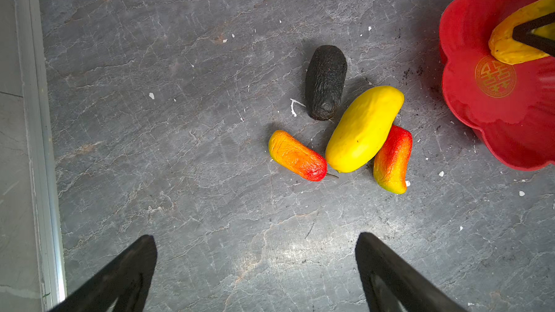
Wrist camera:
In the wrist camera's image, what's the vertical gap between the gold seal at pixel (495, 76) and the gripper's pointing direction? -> Up 0.7 inches.
